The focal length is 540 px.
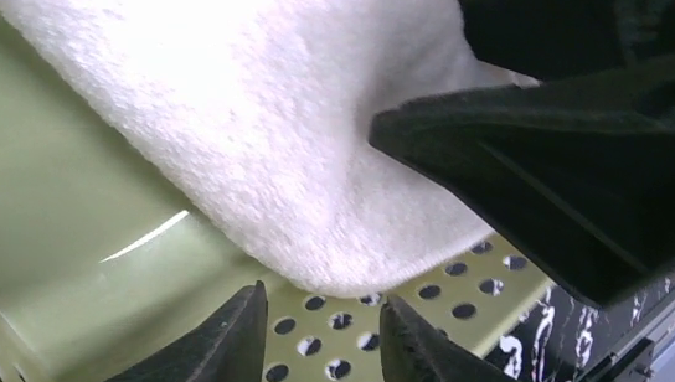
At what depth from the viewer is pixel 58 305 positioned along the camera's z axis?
16.3 centimetres

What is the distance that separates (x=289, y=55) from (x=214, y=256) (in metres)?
0.089

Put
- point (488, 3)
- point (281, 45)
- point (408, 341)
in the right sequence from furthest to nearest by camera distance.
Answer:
point (488, 3) → point (281, 45) → point (408, 341)

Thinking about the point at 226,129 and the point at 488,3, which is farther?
the point at 488,3

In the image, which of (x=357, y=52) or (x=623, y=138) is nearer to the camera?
(x=623, y=138)

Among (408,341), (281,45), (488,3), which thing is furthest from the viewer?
(488,3)

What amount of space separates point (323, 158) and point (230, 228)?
1.45 inches

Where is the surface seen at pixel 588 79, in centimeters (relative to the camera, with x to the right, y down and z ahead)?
(5.2, -2.3, 11.4)

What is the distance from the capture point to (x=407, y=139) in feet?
0.478

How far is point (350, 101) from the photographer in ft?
0.494

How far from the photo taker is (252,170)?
0.486ft

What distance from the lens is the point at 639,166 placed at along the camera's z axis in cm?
11.8

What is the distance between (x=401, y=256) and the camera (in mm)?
178

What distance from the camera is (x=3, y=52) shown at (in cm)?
13.9

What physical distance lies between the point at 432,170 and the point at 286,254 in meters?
0.051

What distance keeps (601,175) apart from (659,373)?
0.619 m

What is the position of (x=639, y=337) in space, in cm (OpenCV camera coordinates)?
(30.7, 15.0, 53.8)

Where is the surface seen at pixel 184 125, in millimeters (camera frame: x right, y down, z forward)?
(-38, -16, 135)

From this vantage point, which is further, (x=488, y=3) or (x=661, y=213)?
(x=488, y=3)

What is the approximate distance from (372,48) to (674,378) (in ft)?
2.356

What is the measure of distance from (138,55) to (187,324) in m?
0.109

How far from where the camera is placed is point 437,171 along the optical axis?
15.1 cm

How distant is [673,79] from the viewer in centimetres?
9.9
